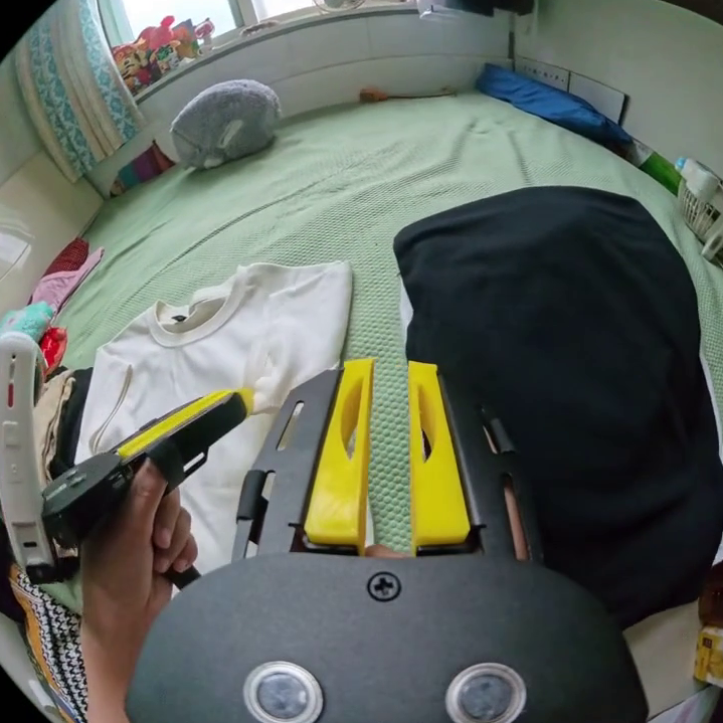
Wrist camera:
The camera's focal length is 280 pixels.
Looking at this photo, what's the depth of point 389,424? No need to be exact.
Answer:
roughly 11 inches
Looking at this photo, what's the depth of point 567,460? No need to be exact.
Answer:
roughly 5 inches
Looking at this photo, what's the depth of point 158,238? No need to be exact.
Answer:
roughly 26 inches
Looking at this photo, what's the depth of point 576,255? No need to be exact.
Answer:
roughly 7 inches
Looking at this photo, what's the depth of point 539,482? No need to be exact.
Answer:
roughly 5 inches
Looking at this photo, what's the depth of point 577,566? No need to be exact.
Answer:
roughly 4 inches
